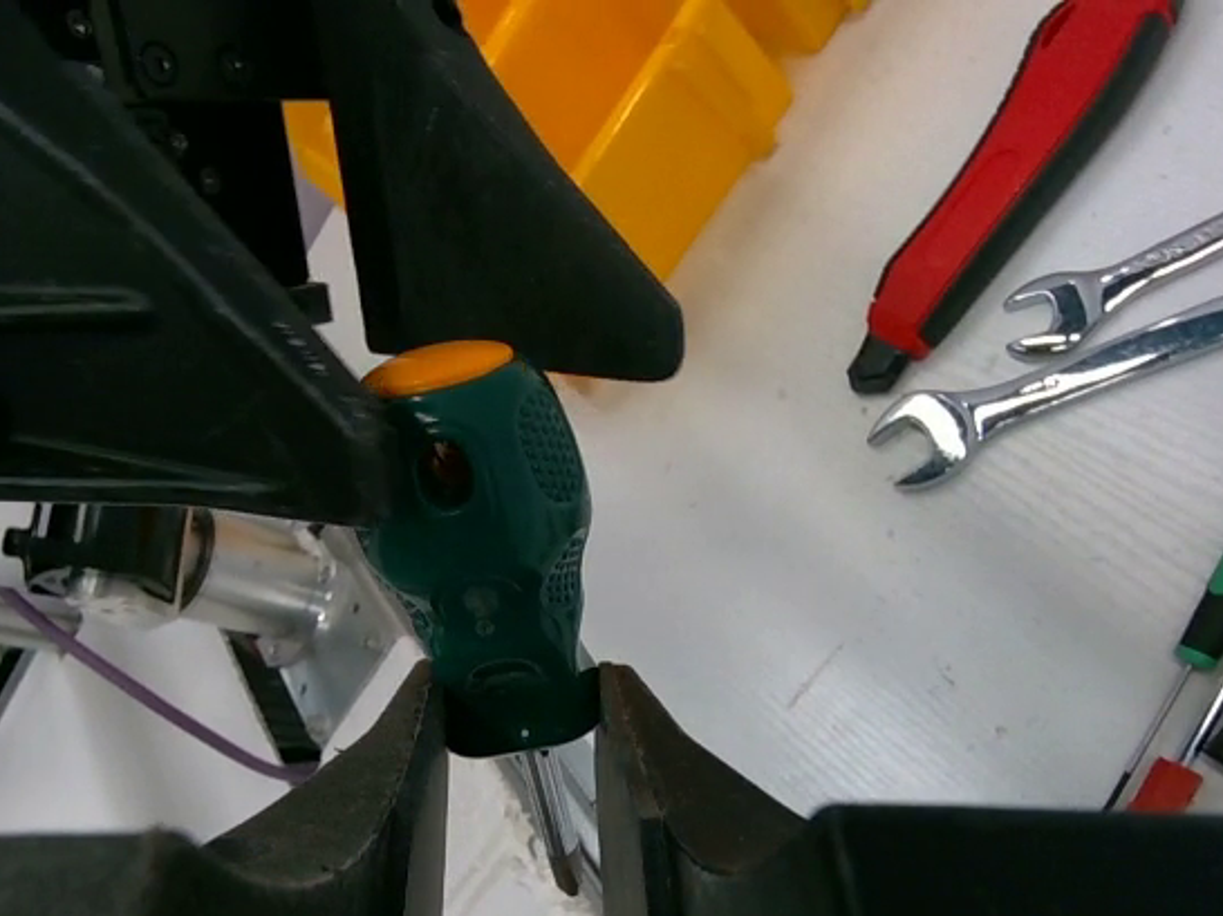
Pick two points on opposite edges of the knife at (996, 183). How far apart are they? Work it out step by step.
Real size ≈ 3.2 cm
Opposite edges: (965, 162), (1045, 216)
Size in the image = √((1045 − 965)² + (216 − 162)²) = 97 px
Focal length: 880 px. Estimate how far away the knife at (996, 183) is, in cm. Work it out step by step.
Depth = focal length × real size ÷ size in the image = 880 × 3.2 ÷ 97 = 29.0 cm
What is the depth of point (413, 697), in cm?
12.1
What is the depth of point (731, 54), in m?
0.348
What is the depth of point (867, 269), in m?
0.340
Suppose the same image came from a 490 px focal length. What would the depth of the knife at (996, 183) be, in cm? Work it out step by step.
Depth = focal length × real size ÷ size in the image = 490 × 3.2 ÷ 97 = 16.2 cm
